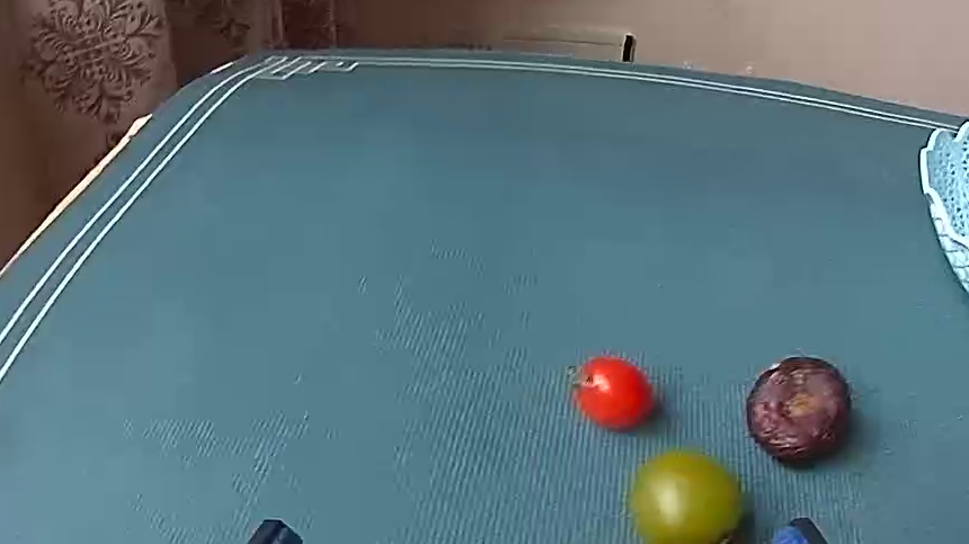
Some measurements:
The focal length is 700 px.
In a horizontally flipped copy of this photo, which side would the red tomato at <613, 391> be on compared with the dark purple fruit at <799, 410>, left or right? Format: JSON
Answer:
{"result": "right"}
If the red tomato at <613, 391> were exchanged with the dark purple fruit at <799, 410>, would the red tomato at <613, 391> have to travel leftward in the camera's view? Format: JSON
Answer:
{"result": "no"}
If this photo were printed on thin paper and viewed from the printed side, on which side would the green fruit at <683, 500> be: left or right? Format: JSON
Answer:
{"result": "right"}
Scrolling through this picture from its lower end, which of the green fruit at <683, 500> or the red tomato at <613, 391> do you come across first? Format: JSON
Answer:
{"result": "the green fruit"}
